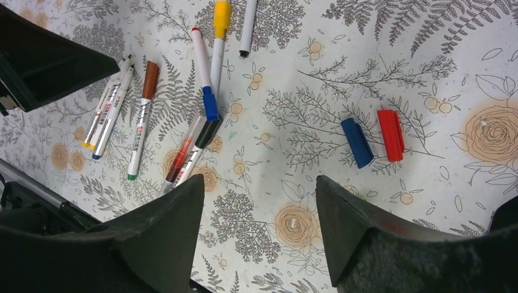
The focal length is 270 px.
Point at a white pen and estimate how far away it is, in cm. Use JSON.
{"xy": [128, 76], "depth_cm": 31.8}
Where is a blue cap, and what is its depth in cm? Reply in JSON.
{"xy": [209, 97], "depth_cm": 25.6}
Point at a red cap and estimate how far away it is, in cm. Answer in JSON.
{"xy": [387, 115], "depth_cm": 20.6}
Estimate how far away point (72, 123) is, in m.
0.369
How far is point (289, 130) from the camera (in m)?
0.247
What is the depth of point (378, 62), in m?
0.217
